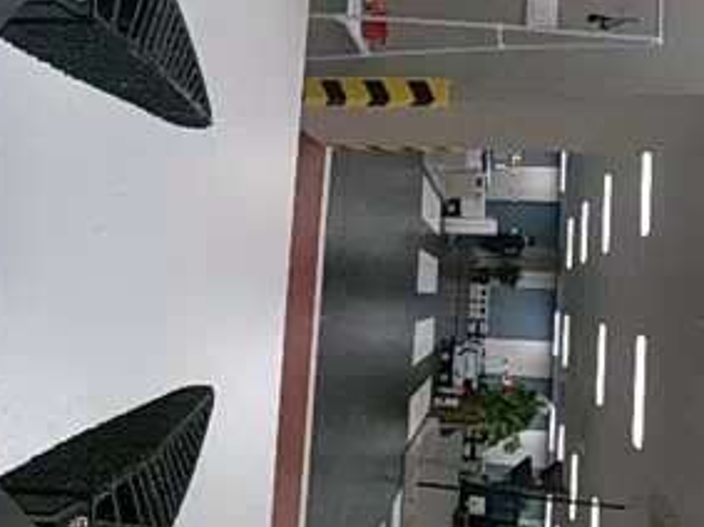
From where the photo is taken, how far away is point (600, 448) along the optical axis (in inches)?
309.68

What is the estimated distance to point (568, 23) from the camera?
6.704ft

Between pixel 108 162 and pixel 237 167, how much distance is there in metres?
0.166

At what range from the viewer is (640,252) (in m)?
6.185

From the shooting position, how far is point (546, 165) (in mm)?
10697

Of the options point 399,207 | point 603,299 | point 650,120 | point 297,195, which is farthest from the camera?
point 603,299

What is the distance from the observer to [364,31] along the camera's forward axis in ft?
6.763

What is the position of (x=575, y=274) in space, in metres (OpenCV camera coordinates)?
(4.435, 0.224, 10.205)

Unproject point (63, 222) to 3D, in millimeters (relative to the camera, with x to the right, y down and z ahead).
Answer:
(-171, -25, 347)

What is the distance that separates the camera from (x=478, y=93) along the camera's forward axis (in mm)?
2141

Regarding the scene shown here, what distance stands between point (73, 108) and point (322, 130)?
8.184 ft

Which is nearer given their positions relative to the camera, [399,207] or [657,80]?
[657,80]

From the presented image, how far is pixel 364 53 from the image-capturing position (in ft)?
7.147

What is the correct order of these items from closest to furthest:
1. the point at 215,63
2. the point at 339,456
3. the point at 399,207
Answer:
the point at 215,63
the point at 339,456
the point at 399,207

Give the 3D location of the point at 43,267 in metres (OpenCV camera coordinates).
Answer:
(-0.176, 0.002, 0.337)

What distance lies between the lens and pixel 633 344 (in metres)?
6.315

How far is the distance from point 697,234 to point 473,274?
23.726 feet

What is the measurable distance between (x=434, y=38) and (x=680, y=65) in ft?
3.206

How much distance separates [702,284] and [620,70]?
9.765ft

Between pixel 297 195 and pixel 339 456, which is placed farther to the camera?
pixel 339 456

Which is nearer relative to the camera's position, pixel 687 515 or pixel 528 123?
pixel 528 123

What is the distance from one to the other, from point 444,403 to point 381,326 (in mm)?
4440

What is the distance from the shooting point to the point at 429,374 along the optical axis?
26.531 ft
